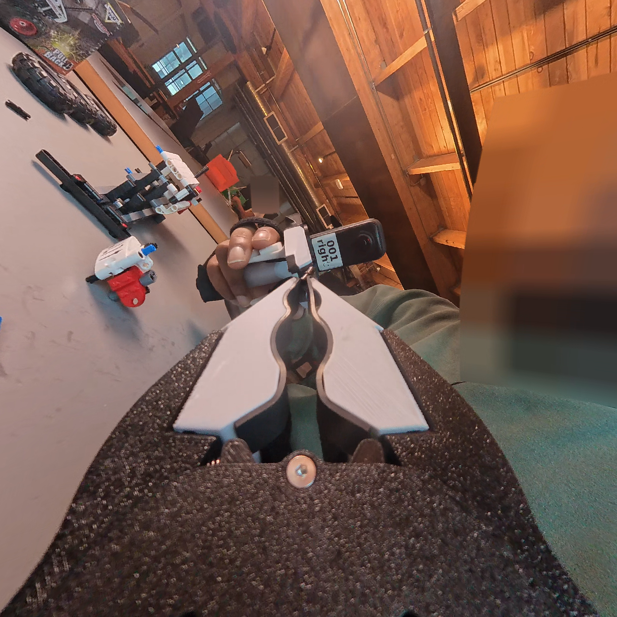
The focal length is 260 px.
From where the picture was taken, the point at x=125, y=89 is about 0.767 m away.
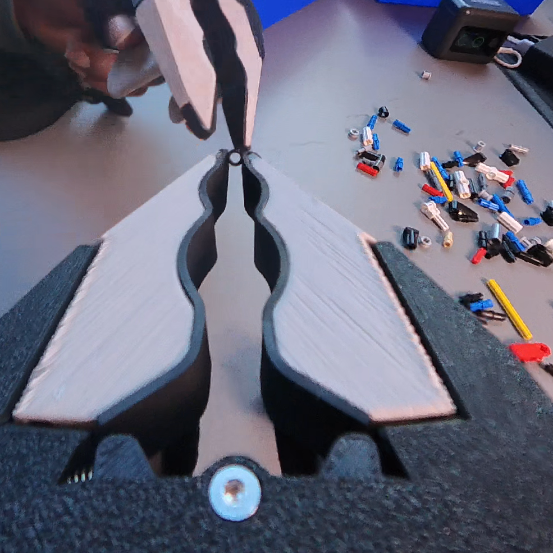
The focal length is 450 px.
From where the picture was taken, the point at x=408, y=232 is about 0.305 m away.
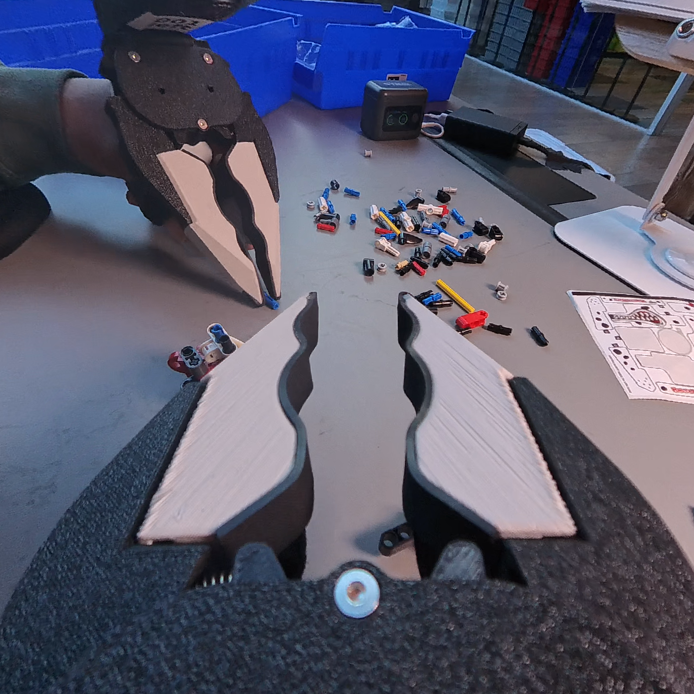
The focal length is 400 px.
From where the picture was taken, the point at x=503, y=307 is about 0.293 m away.
